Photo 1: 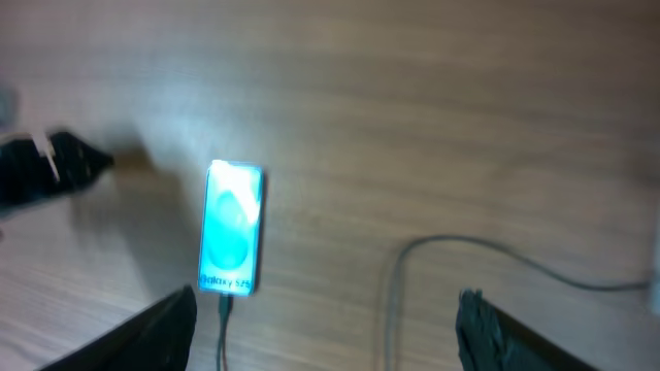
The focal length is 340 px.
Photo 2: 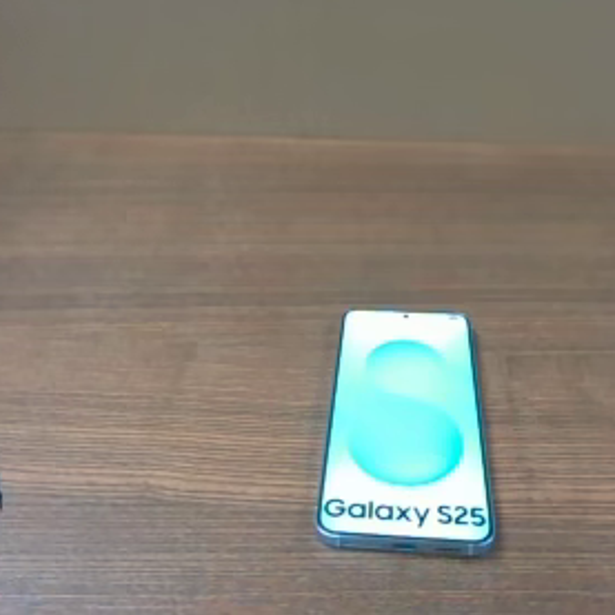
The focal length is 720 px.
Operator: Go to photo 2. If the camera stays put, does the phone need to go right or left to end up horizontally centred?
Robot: left
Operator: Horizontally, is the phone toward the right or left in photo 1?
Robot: left
